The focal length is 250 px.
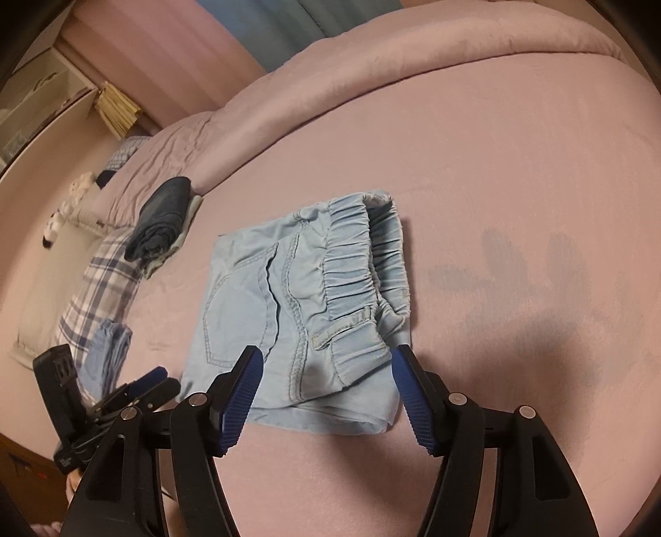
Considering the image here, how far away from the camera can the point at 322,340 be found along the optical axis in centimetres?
14.2

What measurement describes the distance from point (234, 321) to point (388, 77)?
0.464m

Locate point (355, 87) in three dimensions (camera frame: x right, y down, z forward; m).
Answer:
(0.047, -0.362, 0.367)

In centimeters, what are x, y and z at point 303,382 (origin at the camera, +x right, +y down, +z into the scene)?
(-1.5, 5.6, 13.7)

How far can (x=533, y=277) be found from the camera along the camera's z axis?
0.114 metres

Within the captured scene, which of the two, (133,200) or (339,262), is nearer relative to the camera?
(339,262)

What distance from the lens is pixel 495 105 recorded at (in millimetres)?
191

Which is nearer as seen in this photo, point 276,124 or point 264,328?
point 264,328

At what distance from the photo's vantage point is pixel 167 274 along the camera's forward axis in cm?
48.7

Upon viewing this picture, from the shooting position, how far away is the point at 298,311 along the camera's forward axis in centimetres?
16.7

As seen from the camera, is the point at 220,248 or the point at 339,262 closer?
the point at 339,262

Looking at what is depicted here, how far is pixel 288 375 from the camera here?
14.4 cm

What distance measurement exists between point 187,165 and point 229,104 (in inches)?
15.78

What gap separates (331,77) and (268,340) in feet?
1.558

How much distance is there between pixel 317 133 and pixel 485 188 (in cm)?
33.5

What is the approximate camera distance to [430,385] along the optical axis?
3.15 inches

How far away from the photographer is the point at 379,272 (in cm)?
16.1
